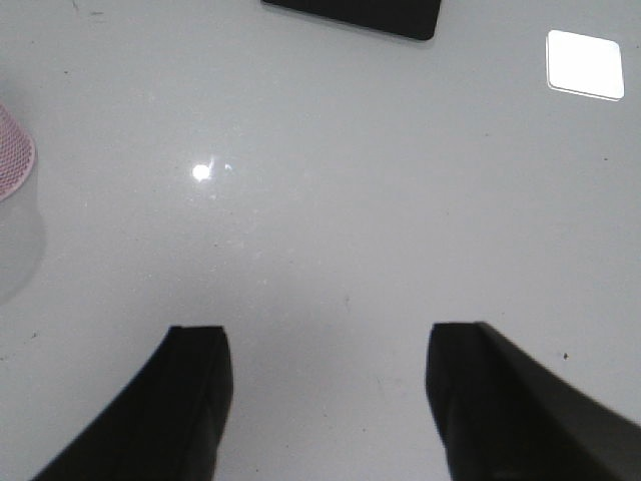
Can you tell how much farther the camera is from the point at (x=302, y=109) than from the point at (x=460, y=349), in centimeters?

31

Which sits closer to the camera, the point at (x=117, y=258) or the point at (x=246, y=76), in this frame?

point at (x=117, y=258)

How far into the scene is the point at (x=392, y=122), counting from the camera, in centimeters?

41

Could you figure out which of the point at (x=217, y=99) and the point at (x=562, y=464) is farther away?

point at (x=217, y=99)

